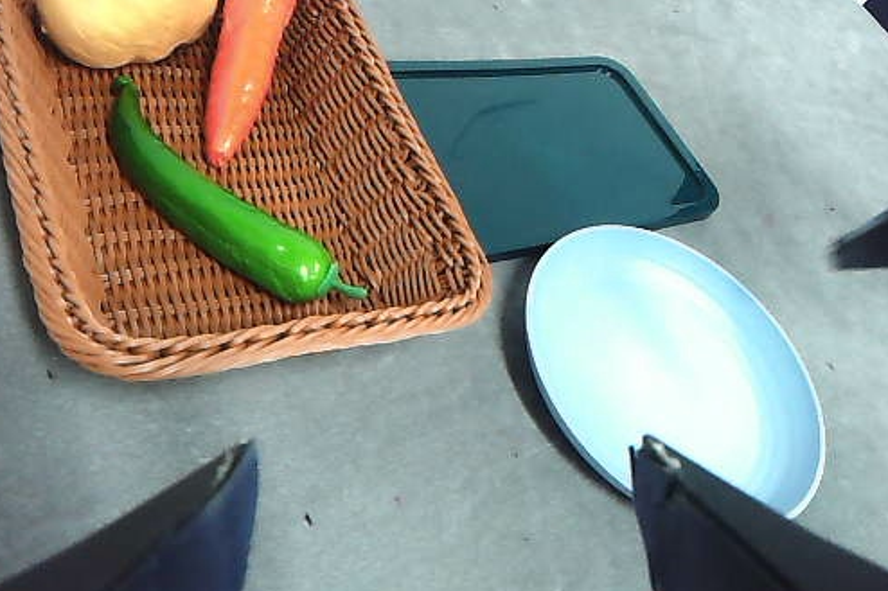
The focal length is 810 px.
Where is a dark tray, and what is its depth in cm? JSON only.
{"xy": [556, 146], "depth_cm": 57.0}
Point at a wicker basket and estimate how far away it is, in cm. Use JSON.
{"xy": [337, 157], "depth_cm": 44.6}
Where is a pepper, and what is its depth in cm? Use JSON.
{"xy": [245, 238], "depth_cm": 37.4}
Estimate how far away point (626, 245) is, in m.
0.524
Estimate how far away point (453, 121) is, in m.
0.540
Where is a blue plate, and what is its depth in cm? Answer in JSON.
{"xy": [653, 344], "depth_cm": 50.2}
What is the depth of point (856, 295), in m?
0.629
